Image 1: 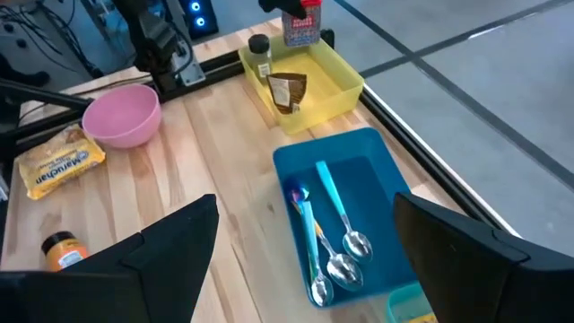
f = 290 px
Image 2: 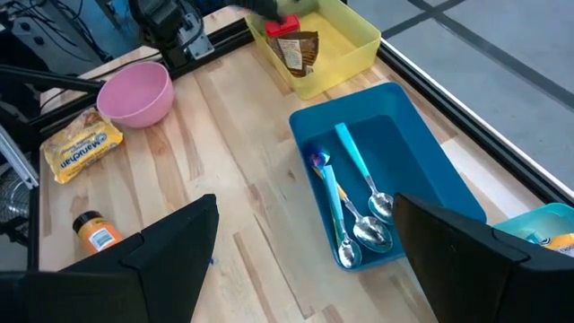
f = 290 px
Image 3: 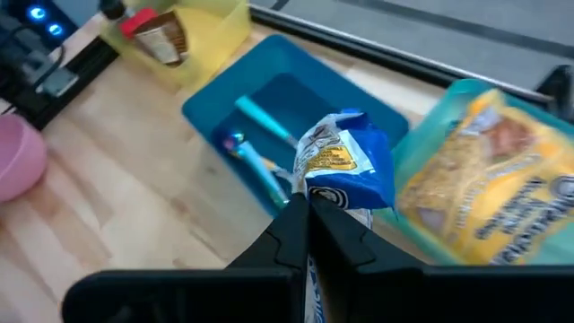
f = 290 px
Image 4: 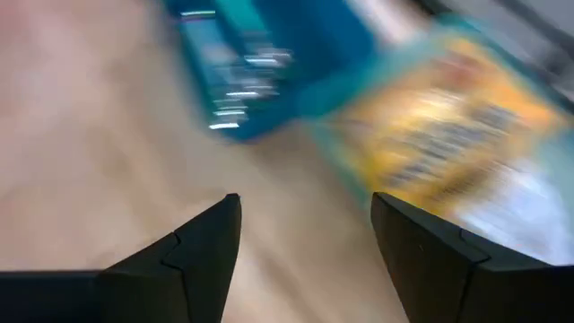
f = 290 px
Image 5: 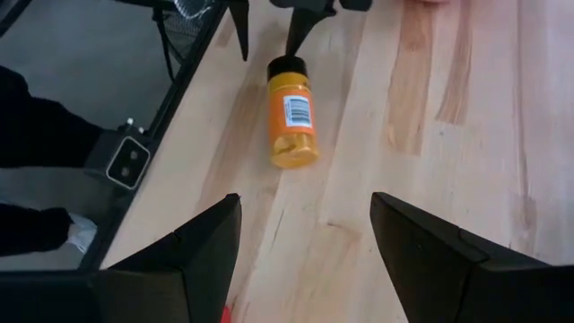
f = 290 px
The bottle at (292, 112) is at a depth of 28 cm.
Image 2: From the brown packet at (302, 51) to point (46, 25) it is 157 cm.
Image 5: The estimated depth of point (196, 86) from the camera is 35 cm.
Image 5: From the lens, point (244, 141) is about 32 cm away.
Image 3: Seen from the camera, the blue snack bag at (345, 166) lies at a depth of 10 cm.
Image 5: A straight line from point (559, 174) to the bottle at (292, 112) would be 27 cm long.
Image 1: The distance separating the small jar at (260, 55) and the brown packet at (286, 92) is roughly 13 cm.
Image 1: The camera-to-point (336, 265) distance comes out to 42 cm.
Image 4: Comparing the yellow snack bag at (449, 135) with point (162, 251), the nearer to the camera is point (162, 251).
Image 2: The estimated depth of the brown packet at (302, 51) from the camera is 52 cm.
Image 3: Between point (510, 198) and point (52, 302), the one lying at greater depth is point (52, 302).
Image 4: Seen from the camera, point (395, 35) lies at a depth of 35 cm.
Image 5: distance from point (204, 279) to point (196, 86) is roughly 31 cm
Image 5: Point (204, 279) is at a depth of 7 cm.
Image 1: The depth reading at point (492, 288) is 7 cm.
